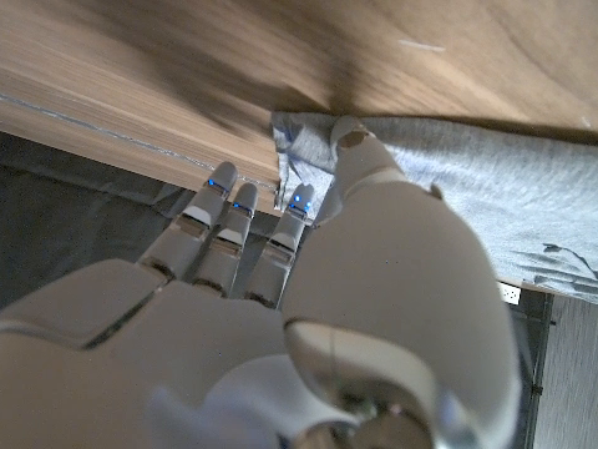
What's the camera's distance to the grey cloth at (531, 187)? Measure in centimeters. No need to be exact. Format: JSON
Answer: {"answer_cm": 13}
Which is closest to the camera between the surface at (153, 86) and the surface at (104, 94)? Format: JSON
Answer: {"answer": "surface at (153, 86)"}
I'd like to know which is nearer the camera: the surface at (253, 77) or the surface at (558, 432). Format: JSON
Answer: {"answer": "surface at (253, 77)"}
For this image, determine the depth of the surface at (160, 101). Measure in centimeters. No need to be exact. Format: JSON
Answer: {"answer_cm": 17}
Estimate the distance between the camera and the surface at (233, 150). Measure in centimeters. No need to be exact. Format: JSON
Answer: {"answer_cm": 23}
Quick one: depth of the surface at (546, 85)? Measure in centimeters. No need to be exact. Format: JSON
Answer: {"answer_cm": 9}
